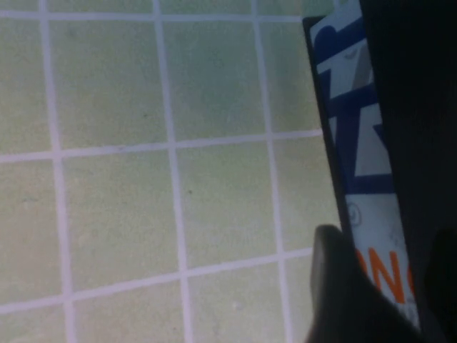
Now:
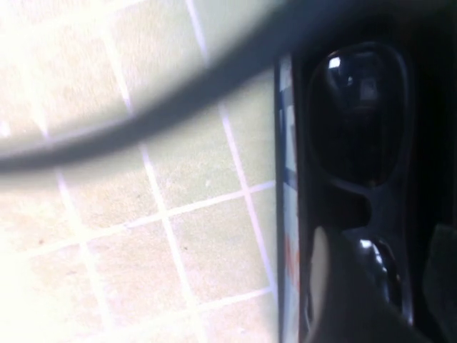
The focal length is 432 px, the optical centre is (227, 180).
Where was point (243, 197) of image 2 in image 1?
[265, 142]
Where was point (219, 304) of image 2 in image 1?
[217, 268]
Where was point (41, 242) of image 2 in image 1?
out of view
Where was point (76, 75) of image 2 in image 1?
out of view
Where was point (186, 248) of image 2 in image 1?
[190, 192]
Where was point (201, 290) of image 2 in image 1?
[199, 248]
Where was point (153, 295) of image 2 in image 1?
[138, 247]
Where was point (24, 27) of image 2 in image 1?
out of view
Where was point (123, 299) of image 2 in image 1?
[96, 246]
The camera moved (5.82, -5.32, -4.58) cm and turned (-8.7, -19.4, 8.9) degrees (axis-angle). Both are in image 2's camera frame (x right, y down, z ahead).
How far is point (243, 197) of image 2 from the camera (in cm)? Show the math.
Same point in image 1: (265, 142)
Lens distortion: small
Without the rotation = (265, 142) rotated by (8.7, 19.4, -8.9) degrees = (413, 49)
Parallax in x = 413 − 243 = 170 px
Pixels from centre = 413 − 227 = 186 px
Depth = (focal length × move right − pixels from centre × move ahead) / parallax = (432 × 5.82 − 186 × (-4.58)) / 170 = (2514.24 − (-851.88)) / 170 = 3366.12 / 170 = 19.8 cm
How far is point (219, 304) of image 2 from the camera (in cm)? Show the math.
Same point in image 1: (217, 268)
Lens distortion: small
Without the rotation = (217, 268) rotated by (8.7, 19.4, -8.9) degrees = (376, 193)
Parallax in x = 376 − 219 = 157 px
Pixels from centre = 376 − 227 = 149 px
Depth = (focal length × move right − pixels from centre × move ahead) / parallax = (432 × 5.82 − 149 × (-4.58)) / 157 = (2514.24 − (-682.42)) / 157 = 3196.66 / 157 = 20.4 cm
